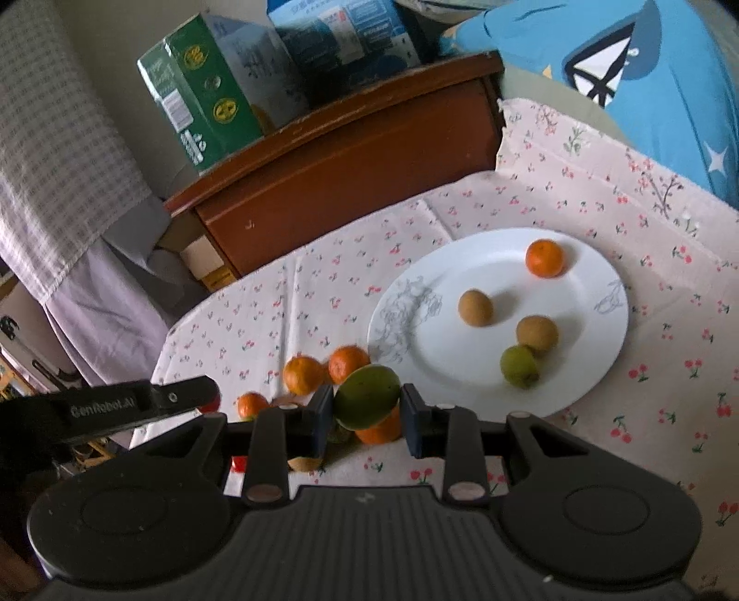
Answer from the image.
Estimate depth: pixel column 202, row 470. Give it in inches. roughly 2.4 inches
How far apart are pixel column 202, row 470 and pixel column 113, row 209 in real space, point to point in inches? roughly 27.6 inches
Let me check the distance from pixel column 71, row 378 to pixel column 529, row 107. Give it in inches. roughly 42.2 inches
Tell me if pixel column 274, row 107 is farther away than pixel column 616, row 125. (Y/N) Y
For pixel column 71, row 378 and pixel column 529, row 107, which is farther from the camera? pixel column 71, row 378
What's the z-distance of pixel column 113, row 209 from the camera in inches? roughly 20.8 inches
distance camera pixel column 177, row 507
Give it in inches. roughly 1.9 inches
